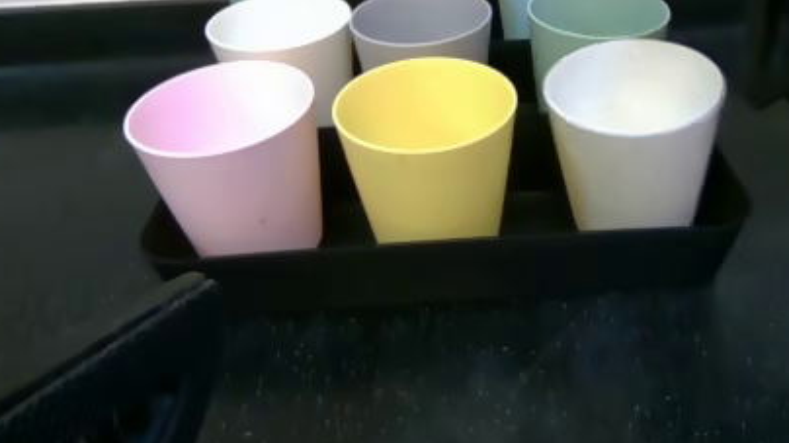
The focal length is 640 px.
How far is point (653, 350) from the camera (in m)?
0.261
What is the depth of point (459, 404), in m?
0.242
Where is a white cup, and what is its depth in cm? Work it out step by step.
Pixel: (631, 90)
Opposite edges: (631, 39), (640, 226)
Size in pixels = sqrt((640 - 631)**2 + (226 - 39)**2) = 187 px
Actual size ~ 8.3 cm
Depth = focal length * actual size / size in pixels = 640 * 8.3 / 187 = 28.4 cm
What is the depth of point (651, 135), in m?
0.236
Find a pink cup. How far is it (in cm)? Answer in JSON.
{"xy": [219, 127], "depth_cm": 29.8}
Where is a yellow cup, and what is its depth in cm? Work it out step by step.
Pixel: (428, 108)
Opposite edges: (422, 58), (435, 239)
Size in pixels = sqrt((435 - 422)**2 + (239 - 58)**2) = 181 px
Actual size ~ 8.5 cm
Depth = focal length * actual size / size in pixels = 640 * 8.5 / 181 = 30.1 cm
